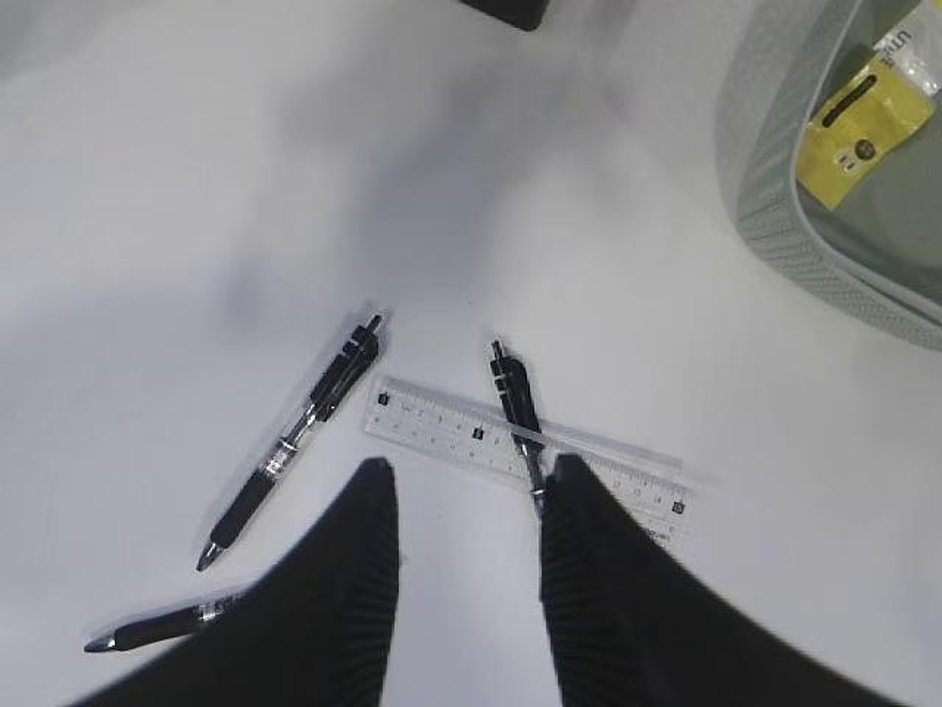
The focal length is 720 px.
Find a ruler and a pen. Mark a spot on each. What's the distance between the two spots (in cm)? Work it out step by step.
Ruler: pixel (462, 433), depth ~ 35.7 cm
Pen: pixel (358, 354), depth ~ 35.0 cm
Difference in the image plane ~ 6.4 cm
Depth difference = 35.7 - 35.0 = 0.7 cm
Distance = sqrt(difference in the image plane**2 + depth difference**2) = sqrt(6.4**2 + 0.7**2) = 6.4 cm
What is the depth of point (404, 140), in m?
0.364
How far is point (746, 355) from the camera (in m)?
0.361
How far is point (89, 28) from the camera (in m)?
0.364
